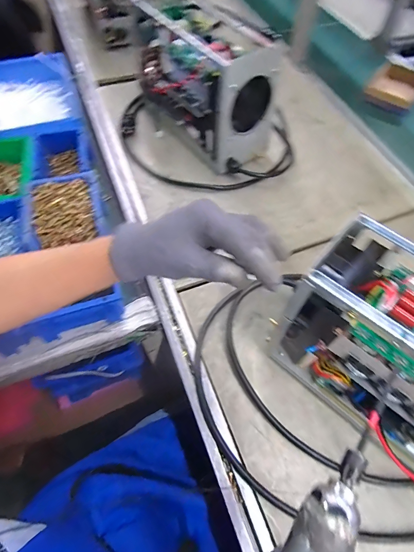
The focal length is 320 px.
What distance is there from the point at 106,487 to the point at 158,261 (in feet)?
1.24

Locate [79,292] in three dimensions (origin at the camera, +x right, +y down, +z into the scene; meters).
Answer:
(-0.128, 0.017, 0.331)

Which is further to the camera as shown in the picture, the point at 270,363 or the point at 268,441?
the point at 270,363

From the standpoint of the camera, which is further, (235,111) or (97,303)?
(235,111)

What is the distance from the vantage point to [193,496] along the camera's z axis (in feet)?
1.66

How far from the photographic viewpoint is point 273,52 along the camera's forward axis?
57.0cm

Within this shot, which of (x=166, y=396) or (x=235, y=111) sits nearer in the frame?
(x=235, y=111)

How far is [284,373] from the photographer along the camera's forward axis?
19.64 inches

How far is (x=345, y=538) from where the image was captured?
0.21m

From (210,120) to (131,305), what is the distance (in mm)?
419

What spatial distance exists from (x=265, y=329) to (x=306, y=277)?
0.758ft

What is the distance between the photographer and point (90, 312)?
52.6cm

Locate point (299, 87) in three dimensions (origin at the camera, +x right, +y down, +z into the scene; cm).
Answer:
(27.8, -56.2, 93.6)

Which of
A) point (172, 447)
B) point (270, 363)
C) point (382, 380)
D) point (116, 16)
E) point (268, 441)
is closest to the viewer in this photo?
point (382, 380)

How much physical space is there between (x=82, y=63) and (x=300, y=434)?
3.893 ft

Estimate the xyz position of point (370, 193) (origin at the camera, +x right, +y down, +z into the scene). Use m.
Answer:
(0.372, -0.186, 0.695)

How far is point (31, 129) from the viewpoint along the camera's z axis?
0.69 meters

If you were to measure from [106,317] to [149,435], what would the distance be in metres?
0.24

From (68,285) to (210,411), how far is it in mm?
292

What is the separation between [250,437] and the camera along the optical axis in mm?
461

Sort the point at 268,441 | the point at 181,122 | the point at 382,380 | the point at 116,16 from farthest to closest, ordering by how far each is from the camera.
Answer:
the point at 116,16 > the point at 181,122 > the point at 268,441 > the point at 382,380

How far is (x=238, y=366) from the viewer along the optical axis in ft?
1.67

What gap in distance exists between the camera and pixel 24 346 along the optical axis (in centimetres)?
50.2
